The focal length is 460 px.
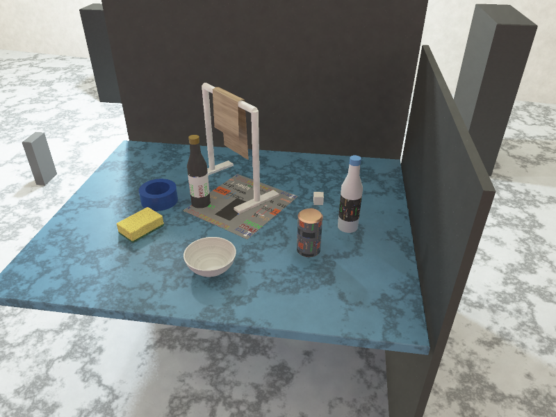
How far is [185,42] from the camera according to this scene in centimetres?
164.5

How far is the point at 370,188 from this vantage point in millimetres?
1546

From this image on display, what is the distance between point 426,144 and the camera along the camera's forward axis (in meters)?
1.281

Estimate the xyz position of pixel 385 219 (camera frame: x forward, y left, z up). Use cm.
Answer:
(140.0, -32.6, -3.5)

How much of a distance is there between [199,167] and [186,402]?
80.7 centimetres

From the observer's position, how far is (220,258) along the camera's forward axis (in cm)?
124.1

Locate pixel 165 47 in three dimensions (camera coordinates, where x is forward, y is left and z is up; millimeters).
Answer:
(1666, 406, 582)

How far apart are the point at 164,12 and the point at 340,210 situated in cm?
93.4

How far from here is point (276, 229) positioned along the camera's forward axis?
4.455 ft

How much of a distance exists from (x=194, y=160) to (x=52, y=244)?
462mm

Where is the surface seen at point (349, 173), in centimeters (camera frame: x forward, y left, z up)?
(125.7, -19.6, 9.6)

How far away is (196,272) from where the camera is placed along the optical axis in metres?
1.155

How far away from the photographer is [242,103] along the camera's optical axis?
1.316 m

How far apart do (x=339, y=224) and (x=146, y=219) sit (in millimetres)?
561

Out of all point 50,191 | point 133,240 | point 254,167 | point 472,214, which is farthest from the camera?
point 50,191

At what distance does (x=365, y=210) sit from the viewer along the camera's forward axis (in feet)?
4.732

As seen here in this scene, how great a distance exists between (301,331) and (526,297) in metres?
1.375

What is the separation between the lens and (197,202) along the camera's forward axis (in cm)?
143.4

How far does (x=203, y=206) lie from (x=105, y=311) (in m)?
0.463

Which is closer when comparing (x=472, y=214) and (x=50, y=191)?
(x=472, y=214)

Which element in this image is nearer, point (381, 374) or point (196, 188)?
point (196, 188)

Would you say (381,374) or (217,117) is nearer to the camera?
(217,117)

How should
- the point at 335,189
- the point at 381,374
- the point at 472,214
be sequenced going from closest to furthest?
the point at 472,214 < the point at 335,189 < the point at 381,374
